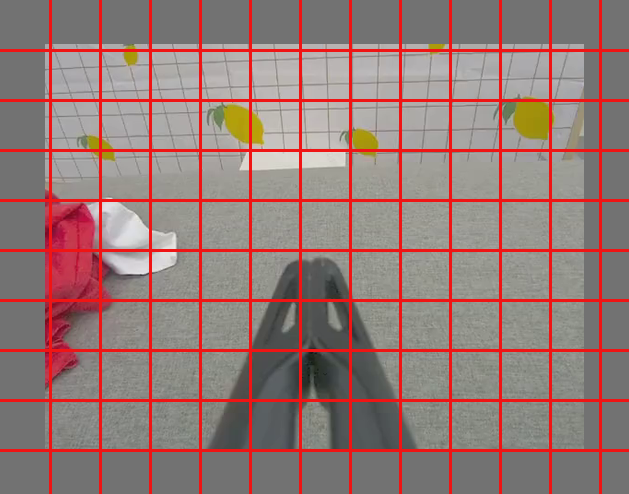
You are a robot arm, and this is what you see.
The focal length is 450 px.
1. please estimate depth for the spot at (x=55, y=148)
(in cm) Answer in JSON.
{"value_cm": 99.2}
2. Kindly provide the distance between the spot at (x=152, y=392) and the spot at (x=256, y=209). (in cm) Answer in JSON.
{"value_cm": 18.5}
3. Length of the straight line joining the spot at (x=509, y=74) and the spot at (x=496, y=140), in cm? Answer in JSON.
{"value_cm": 13.4}
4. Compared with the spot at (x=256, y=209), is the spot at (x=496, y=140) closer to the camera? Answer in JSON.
{"value": false}
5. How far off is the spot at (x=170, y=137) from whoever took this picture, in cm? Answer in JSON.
{"value_cm": 96.6}
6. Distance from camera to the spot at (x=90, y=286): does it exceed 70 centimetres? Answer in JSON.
{"value": false}
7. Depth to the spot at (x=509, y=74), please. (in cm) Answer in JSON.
{"value_cm": 85.6}
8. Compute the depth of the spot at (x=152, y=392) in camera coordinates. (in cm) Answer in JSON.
{"value_cm": 24.6}
